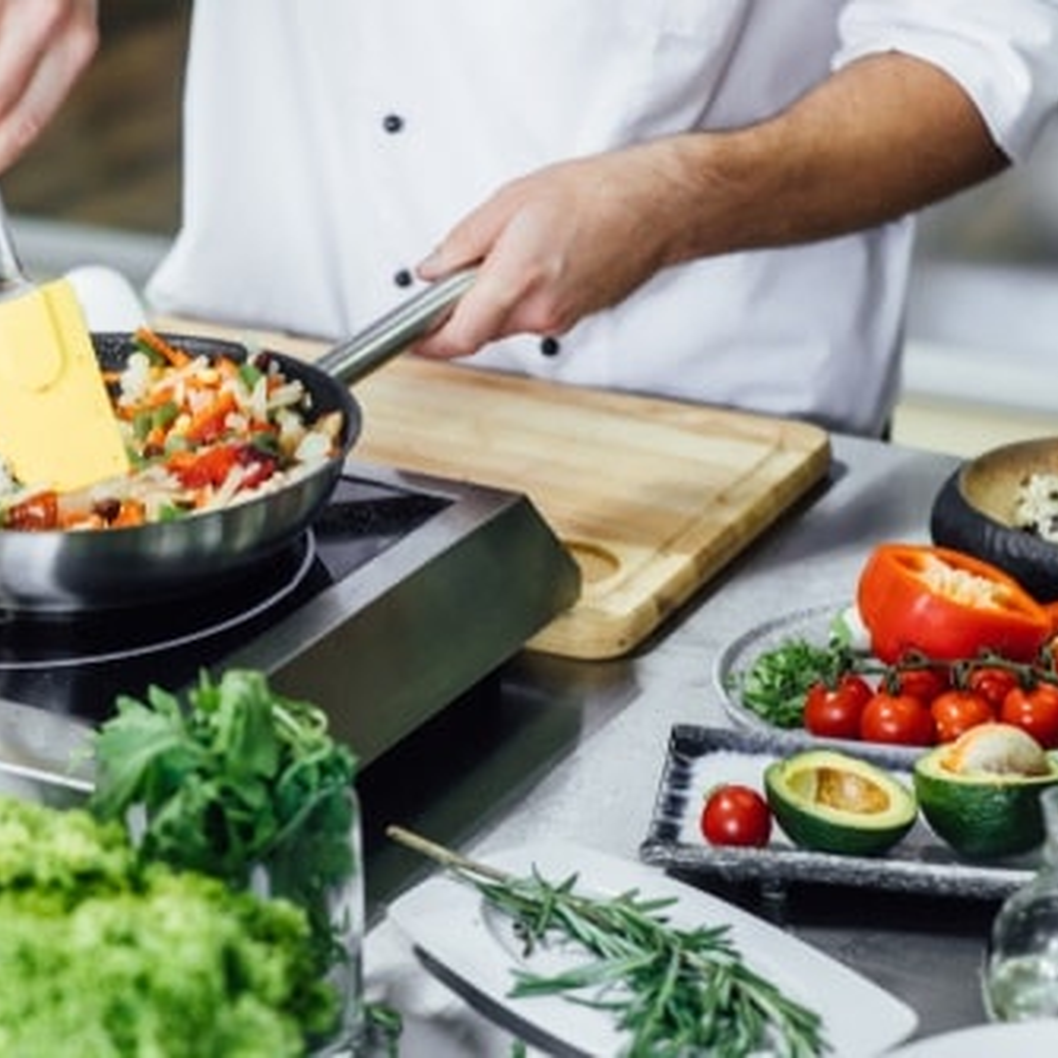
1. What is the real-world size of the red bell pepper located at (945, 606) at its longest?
0.10 m.
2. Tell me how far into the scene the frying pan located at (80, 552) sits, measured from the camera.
1.98 m.
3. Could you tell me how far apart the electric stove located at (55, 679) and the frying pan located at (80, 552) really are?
0.06 m.
